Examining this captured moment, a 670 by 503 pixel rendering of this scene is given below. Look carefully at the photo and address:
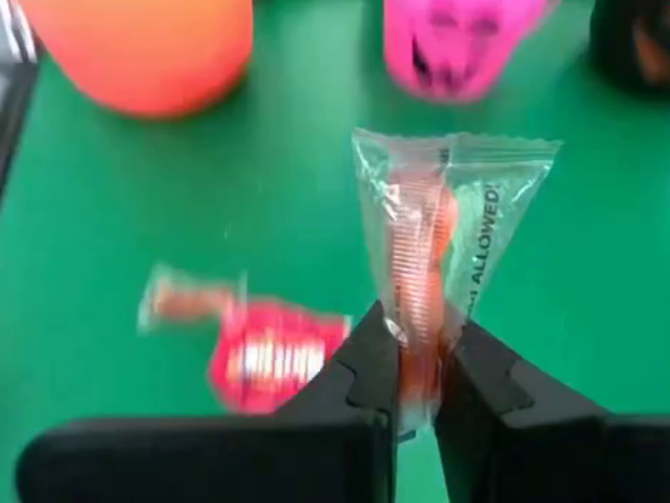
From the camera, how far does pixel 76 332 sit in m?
0.295

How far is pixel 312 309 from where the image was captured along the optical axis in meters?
0.308

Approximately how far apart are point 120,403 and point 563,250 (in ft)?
1.032

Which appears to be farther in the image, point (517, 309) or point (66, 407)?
point (517, 309)

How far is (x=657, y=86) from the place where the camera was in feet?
1.301

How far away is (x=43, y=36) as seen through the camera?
12.33 inches

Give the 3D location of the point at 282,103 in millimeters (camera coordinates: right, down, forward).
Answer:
(-45, -127, 401)

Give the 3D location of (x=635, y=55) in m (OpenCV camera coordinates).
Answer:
(0.266, -0.174, 0.390)

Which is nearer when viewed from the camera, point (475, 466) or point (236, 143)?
point (475, 466)

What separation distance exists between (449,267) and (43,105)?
416 millimetres

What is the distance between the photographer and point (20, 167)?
0.356 metres

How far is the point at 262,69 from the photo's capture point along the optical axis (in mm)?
421

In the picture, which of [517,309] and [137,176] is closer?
[517,309]

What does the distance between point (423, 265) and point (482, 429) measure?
0.031 meters

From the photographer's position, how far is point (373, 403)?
0.061 meters

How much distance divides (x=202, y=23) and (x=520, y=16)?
22.8cm

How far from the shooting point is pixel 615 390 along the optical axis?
28.6 centimetres

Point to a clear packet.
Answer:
[445,229]
